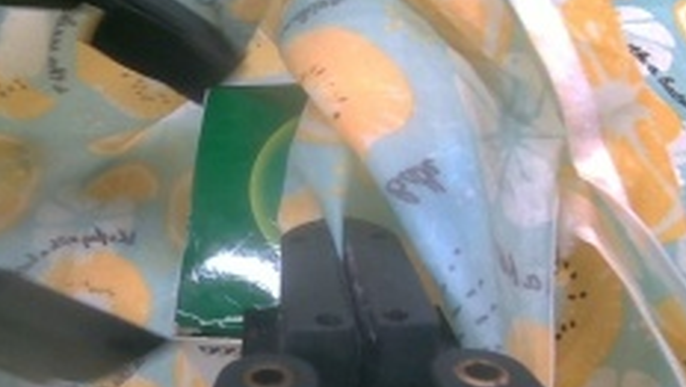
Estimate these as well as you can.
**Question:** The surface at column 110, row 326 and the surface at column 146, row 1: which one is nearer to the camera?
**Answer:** the surface at column 110, row 326

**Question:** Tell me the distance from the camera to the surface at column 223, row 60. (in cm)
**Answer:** 17.4cm

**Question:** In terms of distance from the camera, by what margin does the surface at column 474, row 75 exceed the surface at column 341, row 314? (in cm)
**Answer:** 4.7cm

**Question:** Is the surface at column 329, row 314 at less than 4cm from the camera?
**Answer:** no

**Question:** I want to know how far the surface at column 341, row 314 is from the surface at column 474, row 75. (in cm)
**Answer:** 6.5cm

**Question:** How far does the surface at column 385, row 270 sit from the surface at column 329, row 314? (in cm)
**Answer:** 1.3cm

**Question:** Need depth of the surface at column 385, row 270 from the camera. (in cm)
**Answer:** 9.1cm

